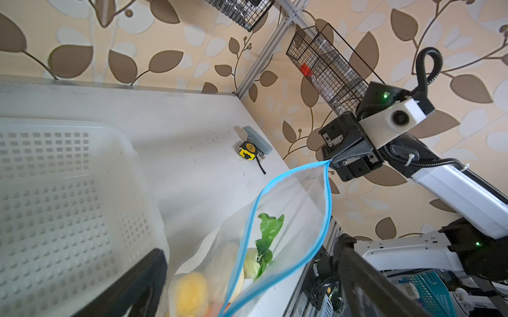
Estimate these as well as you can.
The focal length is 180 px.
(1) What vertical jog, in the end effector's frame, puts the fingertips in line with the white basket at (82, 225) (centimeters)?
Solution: 13.8 down
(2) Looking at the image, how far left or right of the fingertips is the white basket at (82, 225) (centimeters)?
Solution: 28.3 to the left
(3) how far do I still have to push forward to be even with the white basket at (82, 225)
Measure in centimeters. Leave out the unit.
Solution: 15.9
